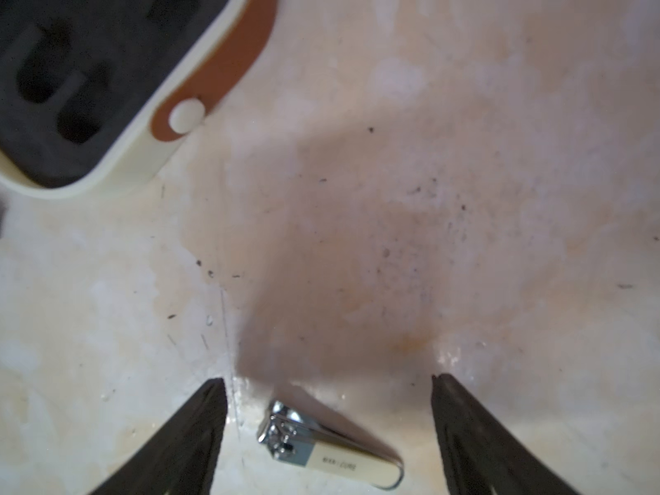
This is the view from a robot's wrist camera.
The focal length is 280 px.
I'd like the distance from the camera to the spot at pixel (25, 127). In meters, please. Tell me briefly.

The spot at pixel (25, 127) sits about 0.081 m away.

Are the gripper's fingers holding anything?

No, the gripper's fingers are apart with nothing held between them.

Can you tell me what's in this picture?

A nail clipper lies on a mottled, pale pinkish-beige surface near two dark gripper fingers, with part of a cream case that has a brown strap and a dark insert in the upper left corner.

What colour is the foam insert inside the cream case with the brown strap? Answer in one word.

Black

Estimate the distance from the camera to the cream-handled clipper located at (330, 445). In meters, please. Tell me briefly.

0.103 m, roughly.

